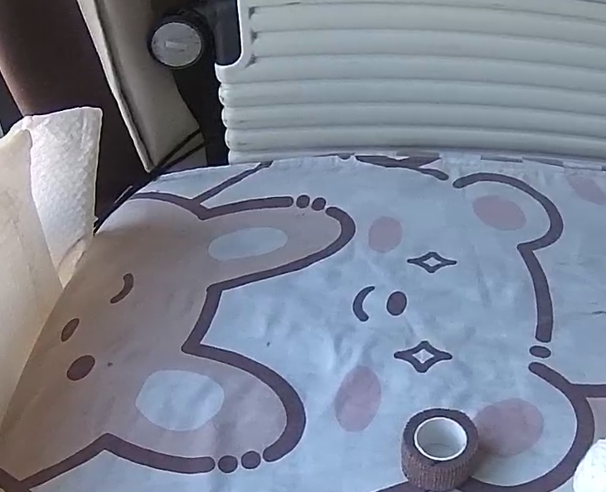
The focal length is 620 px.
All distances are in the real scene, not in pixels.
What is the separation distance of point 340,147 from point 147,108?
19.7 centimetres

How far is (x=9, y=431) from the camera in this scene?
16.13 inches

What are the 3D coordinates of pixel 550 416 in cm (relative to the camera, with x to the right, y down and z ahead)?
(15.8, 10.4, 35.9)

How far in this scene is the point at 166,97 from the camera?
61.8 centimetres

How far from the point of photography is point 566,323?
422mm

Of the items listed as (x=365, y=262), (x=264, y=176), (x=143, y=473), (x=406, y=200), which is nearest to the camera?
(x=143, y=473)

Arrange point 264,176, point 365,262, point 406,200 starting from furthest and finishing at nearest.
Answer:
1. point 264,176
2. point 406,200
3. point 365,262

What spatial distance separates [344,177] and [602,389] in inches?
12.26

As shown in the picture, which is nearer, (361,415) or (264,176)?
(361,415)

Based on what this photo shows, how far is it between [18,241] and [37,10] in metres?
0.213

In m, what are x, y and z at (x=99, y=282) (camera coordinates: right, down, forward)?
(-0.180, 0.025, 0.525)

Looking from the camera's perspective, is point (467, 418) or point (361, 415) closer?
point (467, 418)

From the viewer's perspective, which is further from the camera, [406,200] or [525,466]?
[406,200]

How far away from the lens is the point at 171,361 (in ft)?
1.417

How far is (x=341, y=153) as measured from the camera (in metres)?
0.619

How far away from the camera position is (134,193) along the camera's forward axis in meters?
0.627

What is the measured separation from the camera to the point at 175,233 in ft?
1.827

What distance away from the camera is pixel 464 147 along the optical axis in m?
0.603

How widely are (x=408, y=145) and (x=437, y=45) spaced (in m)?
0.111

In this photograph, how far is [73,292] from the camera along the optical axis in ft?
1.709

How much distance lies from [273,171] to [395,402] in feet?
0.983

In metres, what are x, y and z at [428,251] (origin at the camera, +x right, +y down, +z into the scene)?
(0.102, 0.003, 0.500)

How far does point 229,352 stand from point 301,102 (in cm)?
27.2
